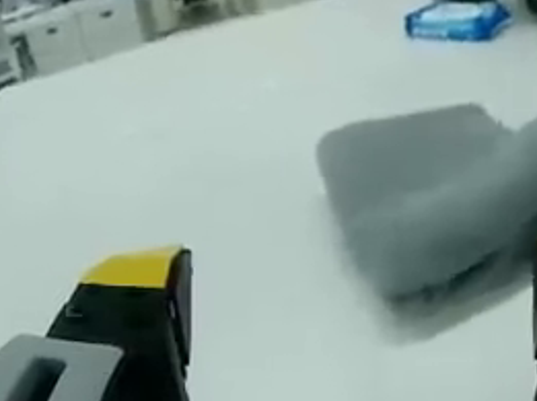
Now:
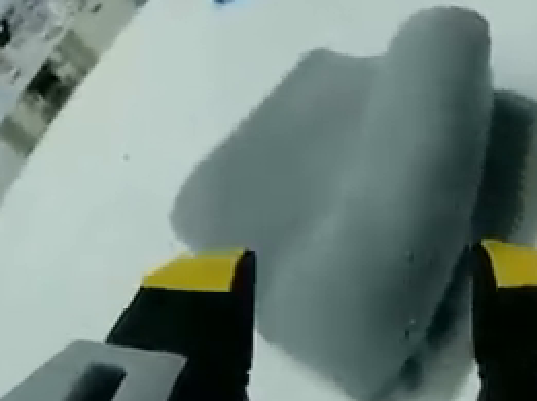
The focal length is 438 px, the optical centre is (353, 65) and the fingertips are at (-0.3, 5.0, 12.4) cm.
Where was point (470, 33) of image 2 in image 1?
out of view
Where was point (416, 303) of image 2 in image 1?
[457, 259]
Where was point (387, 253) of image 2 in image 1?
[454, 229]
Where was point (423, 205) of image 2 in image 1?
[495, 210]
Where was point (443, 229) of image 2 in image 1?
[497, 230]
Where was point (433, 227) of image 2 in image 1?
[491, 227]
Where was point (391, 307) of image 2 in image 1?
[442, 253]
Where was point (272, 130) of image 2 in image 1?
[421, 132]
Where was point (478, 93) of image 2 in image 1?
out of view
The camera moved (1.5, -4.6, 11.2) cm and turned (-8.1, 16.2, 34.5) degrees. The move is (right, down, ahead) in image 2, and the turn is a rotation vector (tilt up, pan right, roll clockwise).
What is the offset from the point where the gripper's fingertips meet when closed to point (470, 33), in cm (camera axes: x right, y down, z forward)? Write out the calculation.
Same point in image 1: out of view, so can't triangulate
Estimated depth ≈ 20.1 cm
Right of the camera = (x - centre x) · depth / focal length = (470 - 353) · 20.1 / 438 = 5.4 cm
Down from the camera = (y - centre y) · depth / focal length = (33 - 65) · 20.1 / 438 = -1.5 cm
From the fingertips = (right, down, depth) - fingertips = (5.4, -1.5, 20.1) - (-0.3, 5.0, 12.4) = (5.7, -6.5, 7.7) cm
Is that point where the fingertips would close? no
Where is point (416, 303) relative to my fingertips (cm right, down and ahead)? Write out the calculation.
Same point in image 1: (457, 259)
Lens distortion: too large to triangulate
Estimated depth ≈ 15.2 cm
Right of the camera ≈ 2.5 cm
Down from the camera ≈ 9.3 cm
From the fingertips = (right, down, depth) - fingertips = (2.5, 9.3, 15.2) - (-0.3, 5.0, 12.4) = (2.8, 4.3, 2.8) cm
Is that point where the fingertips would close? no
